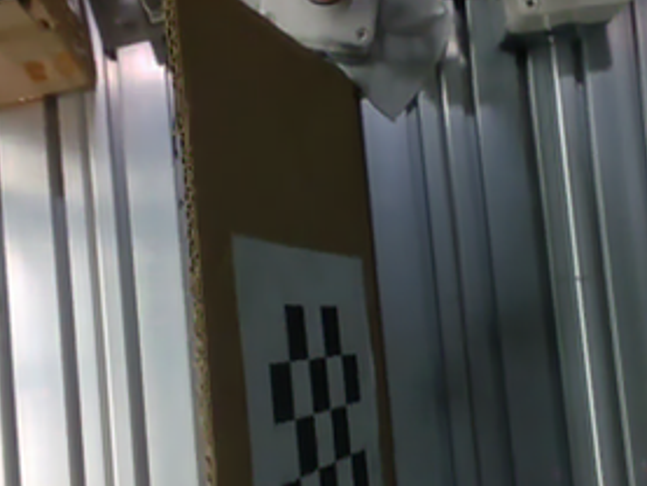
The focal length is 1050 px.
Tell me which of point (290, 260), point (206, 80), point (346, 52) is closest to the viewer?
point (206, 80)

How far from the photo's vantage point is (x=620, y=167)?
0.723 metres

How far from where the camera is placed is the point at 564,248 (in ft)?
2.348

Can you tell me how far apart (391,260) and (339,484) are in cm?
17.8

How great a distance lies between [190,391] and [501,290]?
218 millimetres

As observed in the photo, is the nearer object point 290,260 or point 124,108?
point 290,260

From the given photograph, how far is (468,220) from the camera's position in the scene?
0.716 metres

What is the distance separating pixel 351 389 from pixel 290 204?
13.1 centimetres

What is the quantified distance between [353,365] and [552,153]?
213 millimetres

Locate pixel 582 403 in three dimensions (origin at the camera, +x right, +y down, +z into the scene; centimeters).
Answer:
(17.6, 10.9, 70.6)

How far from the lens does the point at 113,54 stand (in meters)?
0.719

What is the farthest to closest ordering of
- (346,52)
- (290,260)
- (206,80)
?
(346,52), (290,260), (206,80)

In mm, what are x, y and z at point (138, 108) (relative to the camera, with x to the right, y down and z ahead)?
(-122, -89, 715)

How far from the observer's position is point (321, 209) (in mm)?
616

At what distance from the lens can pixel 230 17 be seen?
51.7cm

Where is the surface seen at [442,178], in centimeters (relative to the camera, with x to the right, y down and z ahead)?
(8.2, -4.4, 71.8)

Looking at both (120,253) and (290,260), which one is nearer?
(290,260)

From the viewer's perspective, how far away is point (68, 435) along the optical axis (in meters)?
0.693

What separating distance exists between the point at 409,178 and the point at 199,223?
0.289m

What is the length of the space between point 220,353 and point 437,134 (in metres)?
0.316

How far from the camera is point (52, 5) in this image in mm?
586

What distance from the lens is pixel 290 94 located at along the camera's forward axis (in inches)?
23.27
